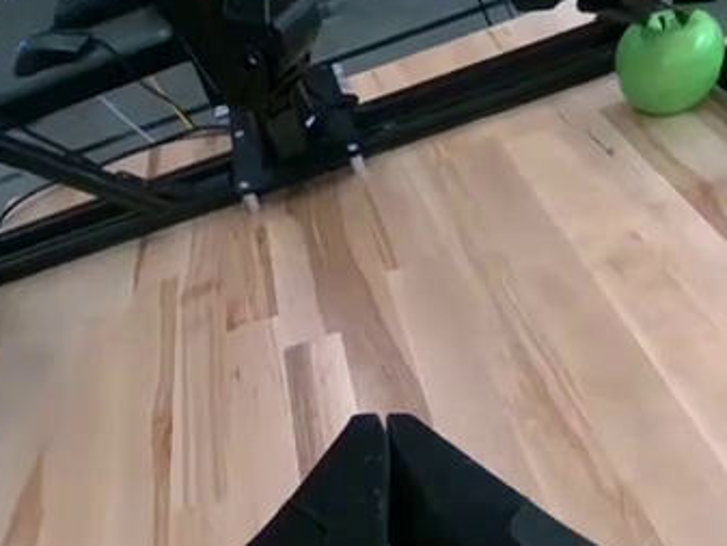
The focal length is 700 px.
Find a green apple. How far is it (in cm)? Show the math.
Position in the image: (669, 55)
Edges: (669, 11), (669, 113)
Span in the image = 113 - 11 = 102 px
True span ≈ 7.8 cm
Depth = focal length × true span / span in the image = 700 × 7.8 / 102 = 53.5 cm
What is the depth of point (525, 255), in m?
0.512
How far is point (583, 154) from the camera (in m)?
0.577
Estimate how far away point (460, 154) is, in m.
0.628
